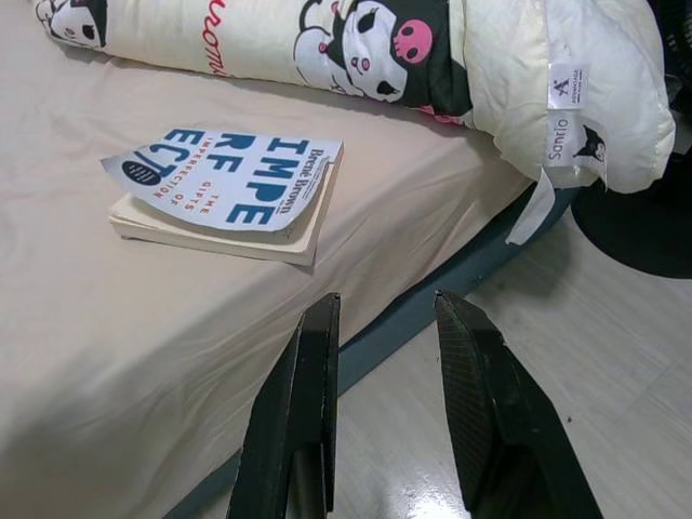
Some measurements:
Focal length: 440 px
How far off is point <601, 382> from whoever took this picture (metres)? Around 0.762 m.
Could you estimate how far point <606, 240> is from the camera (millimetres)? The camera is 896 mm from point <606, 240>.
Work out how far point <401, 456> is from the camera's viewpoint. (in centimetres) Around 72.4 cm.
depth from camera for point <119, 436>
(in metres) I'd estimate 0.396 m.
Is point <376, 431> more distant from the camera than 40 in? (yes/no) no
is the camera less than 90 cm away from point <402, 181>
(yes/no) yes
